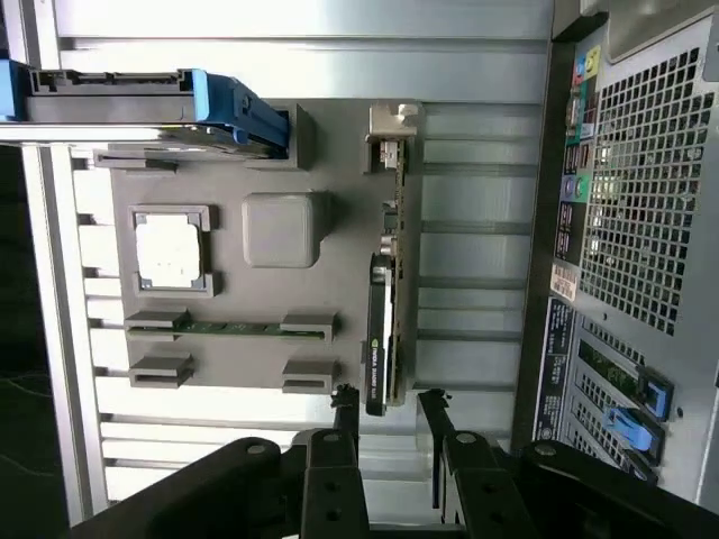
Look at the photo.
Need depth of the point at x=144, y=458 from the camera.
Approximately 364 mm
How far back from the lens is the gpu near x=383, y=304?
Approximately 237 mm
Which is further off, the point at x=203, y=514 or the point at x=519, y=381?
The point at x=519, y=381
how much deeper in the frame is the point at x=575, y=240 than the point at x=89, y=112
Approximately 102 mm
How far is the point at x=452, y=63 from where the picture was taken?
Approximately 286 mm
